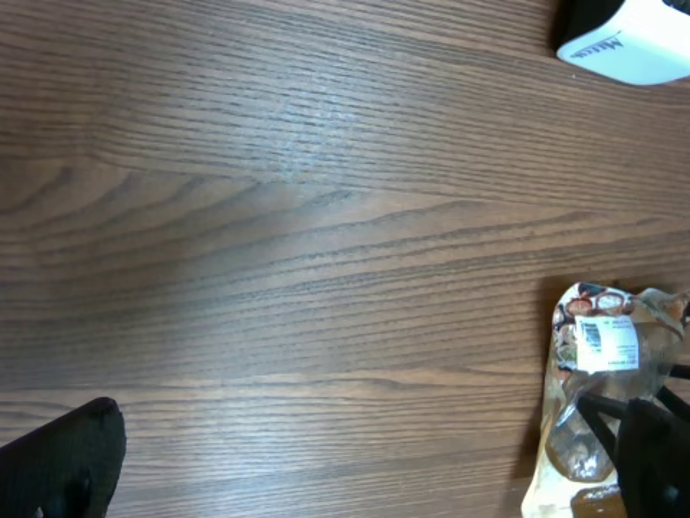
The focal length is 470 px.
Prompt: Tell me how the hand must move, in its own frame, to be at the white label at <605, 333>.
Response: right by 17.6 centimetres, down by 12.4 centimetres, forward by 21.0 centimetres

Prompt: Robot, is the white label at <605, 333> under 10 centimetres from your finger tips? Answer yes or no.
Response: no

